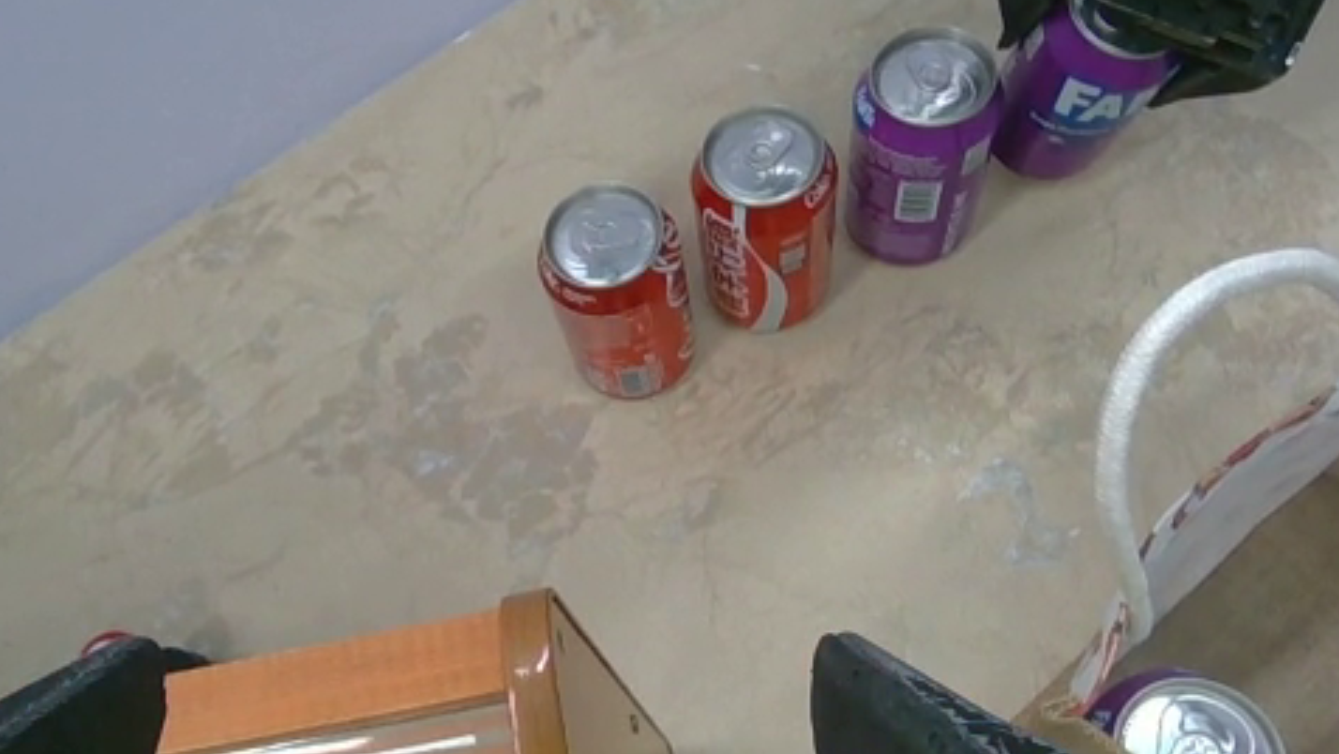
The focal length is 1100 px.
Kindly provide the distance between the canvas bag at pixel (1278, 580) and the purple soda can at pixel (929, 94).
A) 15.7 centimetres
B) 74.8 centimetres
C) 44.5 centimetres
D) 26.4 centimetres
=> D)
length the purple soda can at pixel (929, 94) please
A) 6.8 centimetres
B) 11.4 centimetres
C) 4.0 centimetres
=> B)
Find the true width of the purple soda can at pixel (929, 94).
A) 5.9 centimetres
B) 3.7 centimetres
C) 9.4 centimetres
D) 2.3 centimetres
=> A)
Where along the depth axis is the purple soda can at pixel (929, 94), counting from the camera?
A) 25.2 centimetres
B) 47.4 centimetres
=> B)
